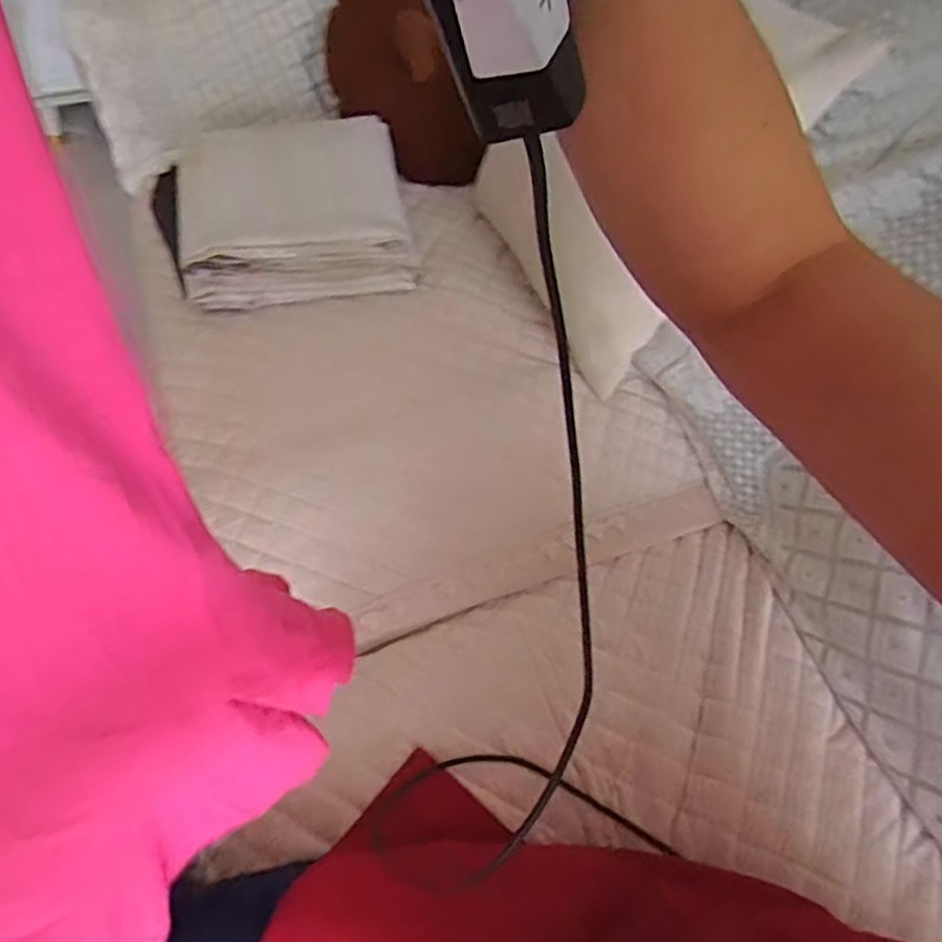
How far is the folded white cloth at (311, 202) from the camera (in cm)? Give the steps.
Opposite edges: (176, 214), (406, 214)
Actual size ≈ 29.8 cm
Size in the image = 406 − 176 = 230 px
Focal length ≈ 710 px
Distance from the camera = focal length × actual size ÷ size in the image = 710 × 29.8 ÷ 230 = 92.0 cm
